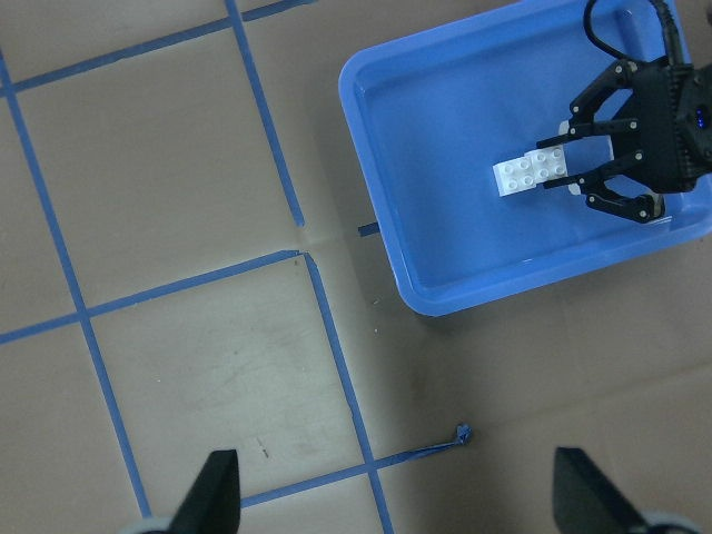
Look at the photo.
1. Is the camera closer to point column 577, row 98 than to the tray near column 502, row 288?
Yes
2. closest to cam between point column 397, row 325 and point column 646, row 72?
Point column 646, row 72
3. Looking at this photo, what's the depth of point column 416, row 492?
Approximately 54.6 cm
4. What's the depth of point column 23, row 280 in this frame?
Approximately 52.7 cm
5. Distance from camera to point column 238, row 171: does it exceed 30 cm?
Yes
6. What depth does the camera see point column 536, row 86 at?
Approximately 52.5 cm
7. Between point column 536, row 86 and the tray near column 502, row 288, how far is it?
Approximately 21.1 cm
